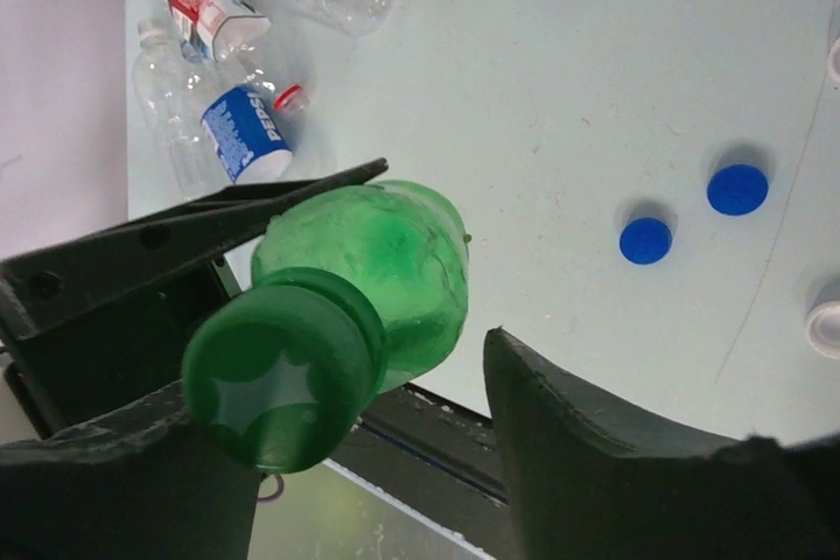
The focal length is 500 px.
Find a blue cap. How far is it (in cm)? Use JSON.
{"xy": [740, 186], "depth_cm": 29.0}
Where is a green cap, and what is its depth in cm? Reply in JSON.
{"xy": [284, 362], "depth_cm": 7.6}
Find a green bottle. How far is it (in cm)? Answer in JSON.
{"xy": [345, 323], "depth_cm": 8.3}
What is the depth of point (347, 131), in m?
0.446
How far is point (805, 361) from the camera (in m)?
0.295
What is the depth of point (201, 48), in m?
0.446
